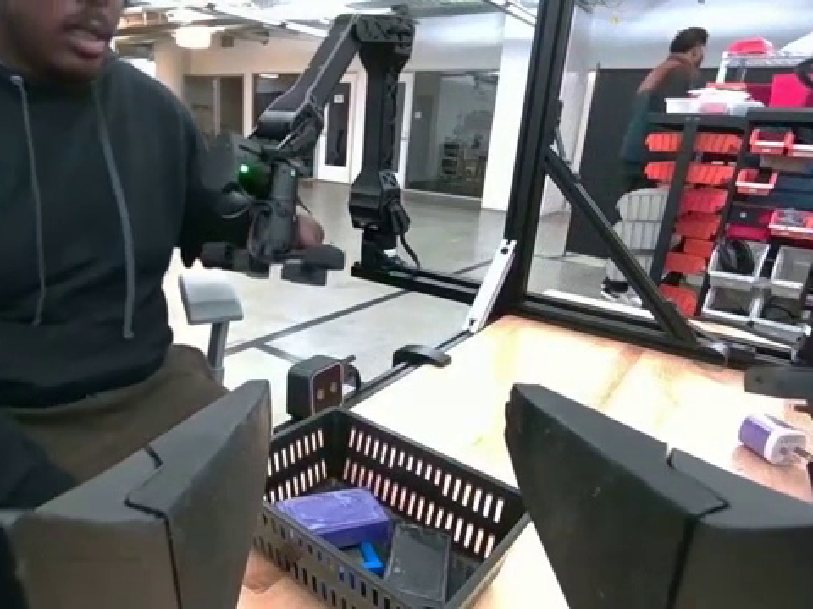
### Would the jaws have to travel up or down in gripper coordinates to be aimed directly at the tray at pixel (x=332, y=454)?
down

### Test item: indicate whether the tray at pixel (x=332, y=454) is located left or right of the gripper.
left

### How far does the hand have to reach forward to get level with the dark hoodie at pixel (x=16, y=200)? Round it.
13 inches

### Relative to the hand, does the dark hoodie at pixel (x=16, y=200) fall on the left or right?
left

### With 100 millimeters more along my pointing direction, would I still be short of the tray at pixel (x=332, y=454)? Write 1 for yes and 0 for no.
1

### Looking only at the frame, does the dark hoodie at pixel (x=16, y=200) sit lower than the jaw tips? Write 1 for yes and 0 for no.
0

